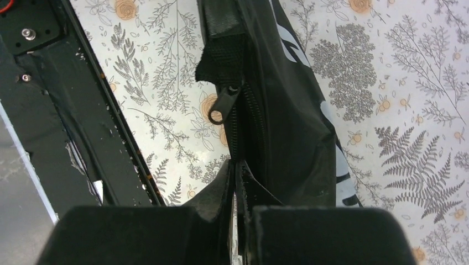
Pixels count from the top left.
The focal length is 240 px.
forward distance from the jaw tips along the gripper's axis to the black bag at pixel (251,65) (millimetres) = 22
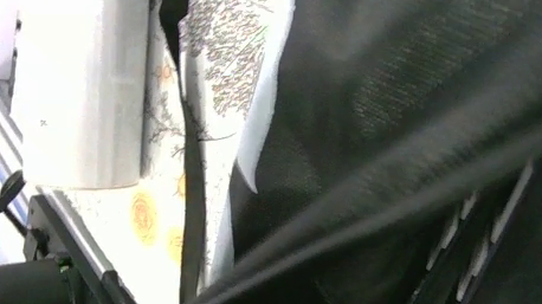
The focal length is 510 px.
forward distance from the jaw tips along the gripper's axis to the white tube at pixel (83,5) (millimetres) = 186
